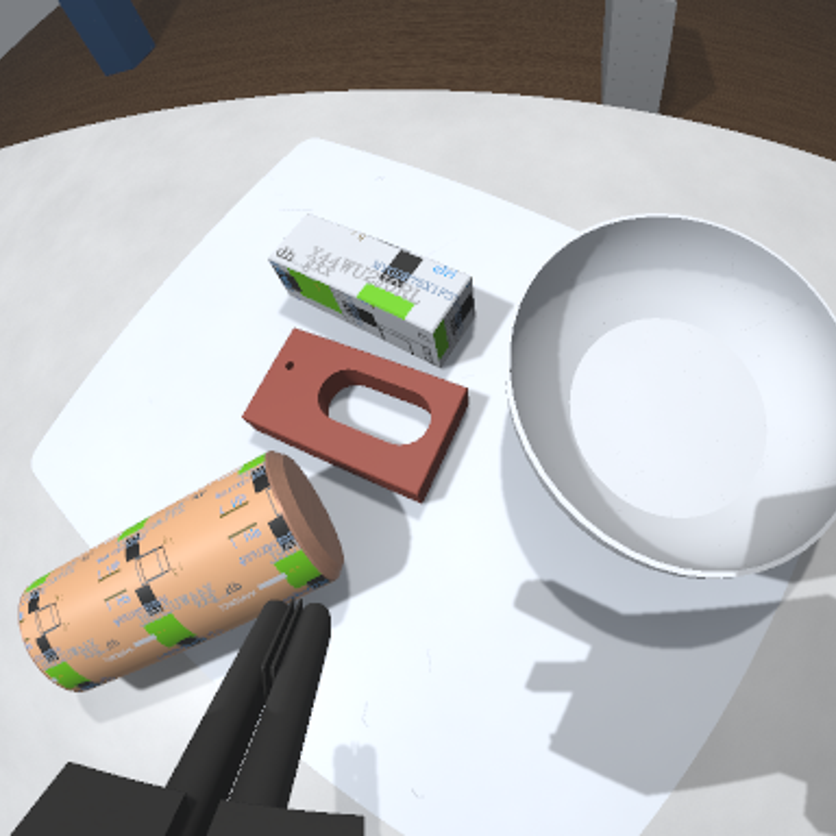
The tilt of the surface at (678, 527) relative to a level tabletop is 34°.
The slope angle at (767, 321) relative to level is 49°.
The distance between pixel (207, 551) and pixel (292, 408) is 7.7 cm.
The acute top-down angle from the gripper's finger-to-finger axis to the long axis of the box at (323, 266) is 32°.
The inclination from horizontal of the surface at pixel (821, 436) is 55°.
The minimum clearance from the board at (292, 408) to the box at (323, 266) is 1.0 cm.
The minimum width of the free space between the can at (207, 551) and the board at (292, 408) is 1.0 cm.
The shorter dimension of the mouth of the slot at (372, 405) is 2.3 cm.
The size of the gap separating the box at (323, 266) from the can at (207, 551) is 6.9 cm.
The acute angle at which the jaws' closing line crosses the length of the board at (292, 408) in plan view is 24°.
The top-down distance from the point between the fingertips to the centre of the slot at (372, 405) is 8.6 cm.
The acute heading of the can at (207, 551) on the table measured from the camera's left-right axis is 27°.
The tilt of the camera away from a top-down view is 24°.
